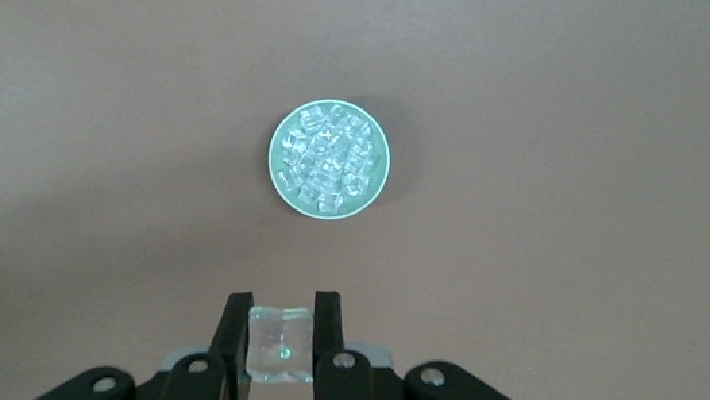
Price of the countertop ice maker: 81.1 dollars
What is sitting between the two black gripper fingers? A clear, ice-like block
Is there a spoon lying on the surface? No, there isn't
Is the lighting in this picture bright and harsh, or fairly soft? Fairly soft
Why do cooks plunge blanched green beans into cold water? To stop them cooking further
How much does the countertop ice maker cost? The countertop ice maker costs 81.1 dollars.
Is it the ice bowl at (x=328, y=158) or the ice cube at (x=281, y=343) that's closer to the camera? the ice cube
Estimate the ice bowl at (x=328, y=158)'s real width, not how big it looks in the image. 13.5 centimeters
